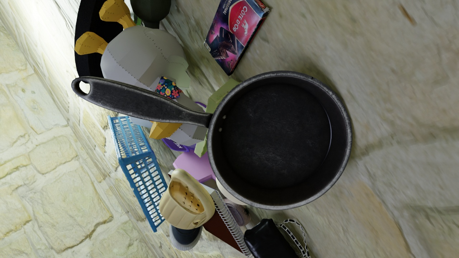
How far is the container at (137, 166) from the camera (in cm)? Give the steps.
Edge pixels: (108, 115), (162, 222)
Real size ≈ 36.7 cm
Size in pixels = sqrt((162 - 108)^2 + (222 - 115)^2) = 120 px
Focal length ≈ 330 px
Distance from the camera = focal length * real size / size in pixels = 330 * 36.7 / 120 = 100.9 cm
